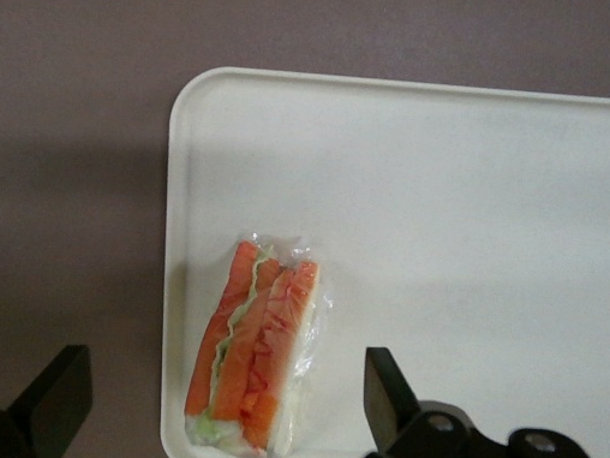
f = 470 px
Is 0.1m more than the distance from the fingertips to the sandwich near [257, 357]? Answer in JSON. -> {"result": true}
